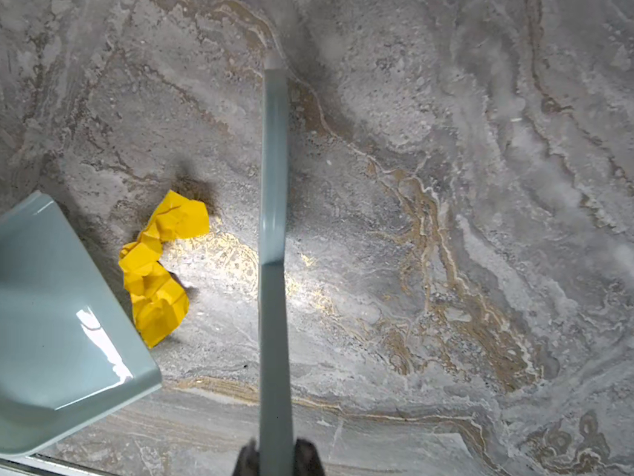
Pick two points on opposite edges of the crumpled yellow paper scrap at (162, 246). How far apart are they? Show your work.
True size ≈ 9.2 cm
Opposite edges: (140, 334), (176, 192)
Apparent size = sqrt((176 - 140)^2 + (334 - 192)^2) = 146 px
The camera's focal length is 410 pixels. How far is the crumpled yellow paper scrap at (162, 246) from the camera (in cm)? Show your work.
Depth = focal length * true size / apparent size = 410 * 9.2 / 146 = 25.8 cm
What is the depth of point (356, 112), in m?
0.213
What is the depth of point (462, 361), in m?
0.252
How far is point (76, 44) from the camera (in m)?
0.221
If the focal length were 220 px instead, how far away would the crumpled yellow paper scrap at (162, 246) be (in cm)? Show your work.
Depth = focal length * true size / apparent size = 220 * 9.2 / 146 = 13.9 cm
